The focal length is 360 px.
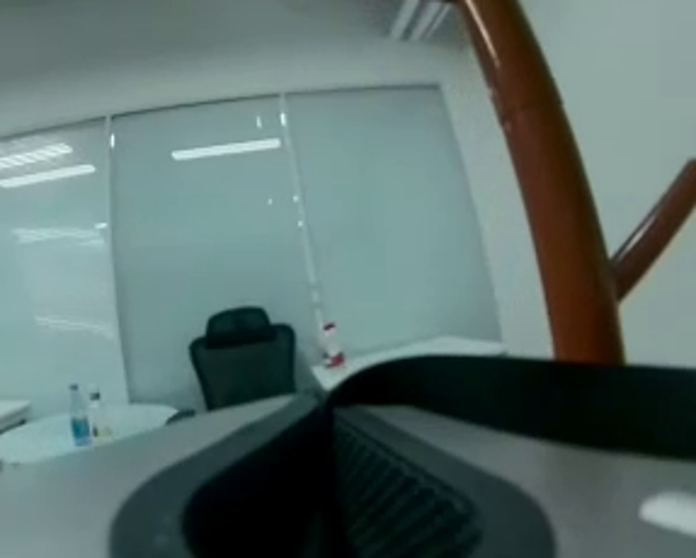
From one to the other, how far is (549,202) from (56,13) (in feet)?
10.762

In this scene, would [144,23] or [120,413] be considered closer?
[120,413]

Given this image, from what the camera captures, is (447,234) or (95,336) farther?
(447,234)

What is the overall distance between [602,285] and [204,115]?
228.9cm

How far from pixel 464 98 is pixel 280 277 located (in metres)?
1.786

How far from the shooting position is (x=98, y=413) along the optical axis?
1.244 meters

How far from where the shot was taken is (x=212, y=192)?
1.946m

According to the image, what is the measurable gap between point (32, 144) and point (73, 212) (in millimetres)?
588

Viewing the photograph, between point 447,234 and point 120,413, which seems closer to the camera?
point 120,413

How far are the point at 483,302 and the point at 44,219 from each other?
2.698 meters

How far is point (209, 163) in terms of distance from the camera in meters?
1.954

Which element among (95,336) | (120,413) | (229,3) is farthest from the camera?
(229,3)

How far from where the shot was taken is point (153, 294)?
183.6cm

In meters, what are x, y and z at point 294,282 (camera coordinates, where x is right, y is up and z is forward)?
(-0.292, -0.023, 2.010)

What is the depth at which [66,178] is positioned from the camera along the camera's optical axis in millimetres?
1755

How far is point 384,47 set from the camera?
89.20 inches

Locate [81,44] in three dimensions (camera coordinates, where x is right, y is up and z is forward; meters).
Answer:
(-1.807, 1.550, 1.799)

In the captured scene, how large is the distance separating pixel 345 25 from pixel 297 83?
0.635 meters

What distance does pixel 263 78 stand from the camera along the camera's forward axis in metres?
2.063

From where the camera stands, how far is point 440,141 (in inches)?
90.35

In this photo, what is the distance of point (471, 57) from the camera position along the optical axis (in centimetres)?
239.9

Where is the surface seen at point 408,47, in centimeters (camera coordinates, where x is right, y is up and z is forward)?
(46.5, 164.2, 230.6)

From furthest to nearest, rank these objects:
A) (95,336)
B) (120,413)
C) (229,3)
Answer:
1. (229,3)
2. (95,336)
3. (120,413)
